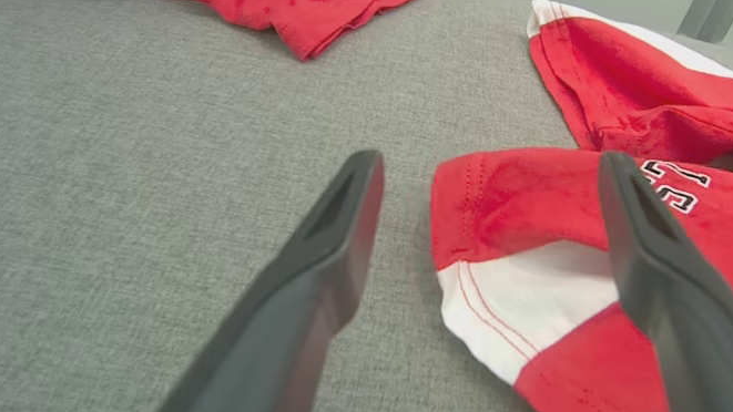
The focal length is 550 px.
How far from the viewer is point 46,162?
0.23 meters

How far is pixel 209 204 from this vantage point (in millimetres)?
216

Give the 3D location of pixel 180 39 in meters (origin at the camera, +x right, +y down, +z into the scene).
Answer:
(-0.092, -0.085, 0.286)

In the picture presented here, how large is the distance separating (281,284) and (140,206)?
0.495ft

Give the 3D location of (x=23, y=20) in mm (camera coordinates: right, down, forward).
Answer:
(-168, -93, 291)

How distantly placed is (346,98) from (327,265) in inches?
7.47

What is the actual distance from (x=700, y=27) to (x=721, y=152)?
549 millimetres

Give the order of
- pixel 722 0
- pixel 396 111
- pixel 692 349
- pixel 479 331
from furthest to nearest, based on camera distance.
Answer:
pixel 722 0 > pixel 396 111 > pixel 479 331 > pixel 692 349

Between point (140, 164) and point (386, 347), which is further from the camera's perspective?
point (140, 164)

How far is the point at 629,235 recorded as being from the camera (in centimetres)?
7.9

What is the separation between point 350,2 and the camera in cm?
30.6

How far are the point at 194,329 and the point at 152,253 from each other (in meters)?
0.03

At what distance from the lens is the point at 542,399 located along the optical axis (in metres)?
0.17

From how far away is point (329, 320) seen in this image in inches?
3.33

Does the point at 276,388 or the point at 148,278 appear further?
the point at 148,278

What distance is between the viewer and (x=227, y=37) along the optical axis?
0.29m

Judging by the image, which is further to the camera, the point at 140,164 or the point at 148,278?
the point at 140,164

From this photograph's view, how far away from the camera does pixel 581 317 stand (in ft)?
0.59

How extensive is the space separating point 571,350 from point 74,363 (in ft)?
0.49

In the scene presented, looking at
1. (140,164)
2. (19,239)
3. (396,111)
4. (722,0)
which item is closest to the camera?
(19,239)

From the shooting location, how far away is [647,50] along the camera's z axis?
271 millimetres

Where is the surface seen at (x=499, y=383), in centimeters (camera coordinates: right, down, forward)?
(4.3, 5.7, 17.6)

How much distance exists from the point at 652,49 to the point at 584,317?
178mm
